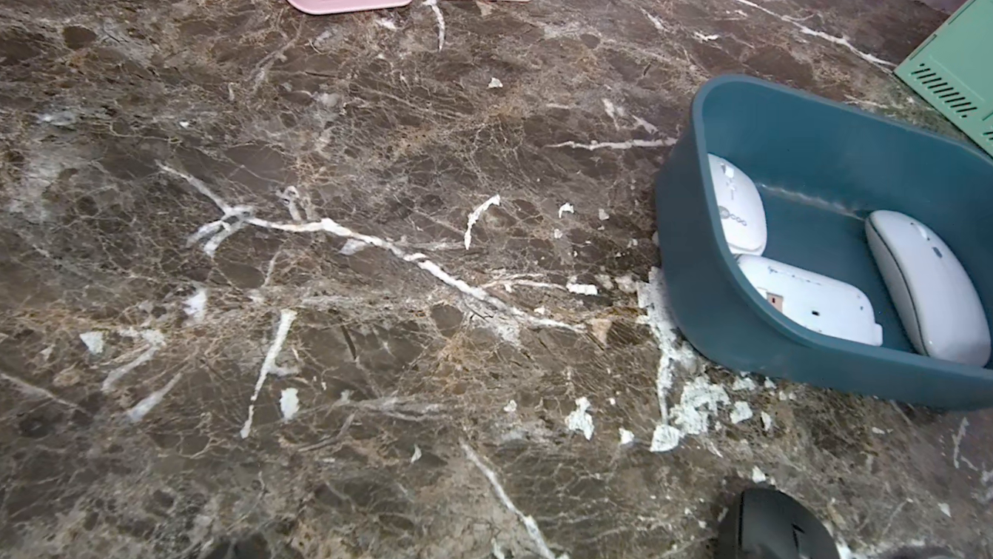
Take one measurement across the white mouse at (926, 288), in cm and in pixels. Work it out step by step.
True span ≈ 5.1 cm
Edges: (894, 303), (965, 272)
Span in pixels = √((965 − 894)² + (303 − 272)²) = 77 px
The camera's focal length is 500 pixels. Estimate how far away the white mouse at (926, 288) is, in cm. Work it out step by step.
Depth = focal length × true span / span in pixels = 500 × 5.1 / 77 = 33.1 cm
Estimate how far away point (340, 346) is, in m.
0.23
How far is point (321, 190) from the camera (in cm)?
26.6
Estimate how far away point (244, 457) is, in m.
0.20
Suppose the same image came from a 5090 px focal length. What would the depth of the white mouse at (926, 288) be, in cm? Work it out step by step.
Depth = focal length × true span / span in pixels = 5090 × 5.1 / 77 = 337.1 cm
